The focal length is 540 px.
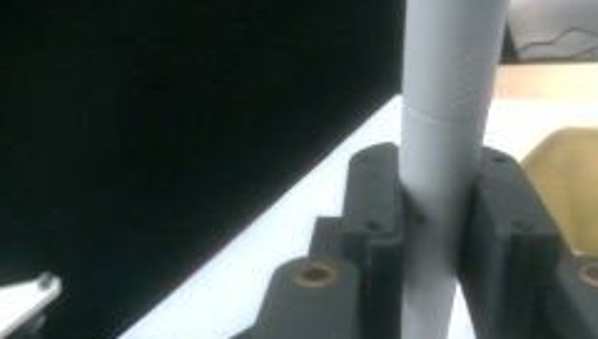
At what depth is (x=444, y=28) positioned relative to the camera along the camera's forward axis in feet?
0.220

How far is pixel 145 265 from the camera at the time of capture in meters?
1.245

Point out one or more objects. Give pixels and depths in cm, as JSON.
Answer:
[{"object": "white marker", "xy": [454, 160], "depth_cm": 8.0}]

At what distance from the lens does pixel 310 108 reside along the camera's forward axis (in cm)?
139.8

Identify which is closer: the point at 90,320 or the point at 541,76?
the point at 541,76

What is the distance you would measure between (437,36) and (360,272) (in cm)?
3.4

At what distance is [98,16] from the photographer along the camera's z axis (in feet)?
3.776

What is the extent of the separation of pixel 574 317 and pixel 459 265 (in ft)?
0.114

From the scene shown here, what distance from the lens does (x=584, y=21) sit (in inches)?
78.88

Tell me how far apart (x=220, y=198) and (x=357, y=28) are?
575mm

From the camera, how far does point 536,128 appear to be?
44.7cm

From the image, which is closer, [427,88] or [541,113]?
[427,88]

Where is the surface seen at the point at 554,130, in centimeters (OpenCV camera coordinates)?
(12.0, -1.8, 24.0)

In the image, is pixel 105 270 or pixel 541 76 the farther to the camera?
pixel 105 270

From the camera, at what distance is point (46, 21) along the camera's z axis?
1114 mm

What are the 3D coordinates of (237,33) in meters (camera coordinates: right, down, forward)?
(-0.137, -0.317, 1.285)

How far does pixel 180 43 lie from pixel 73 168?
1.112 ft

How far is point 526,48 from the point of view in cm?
207.9
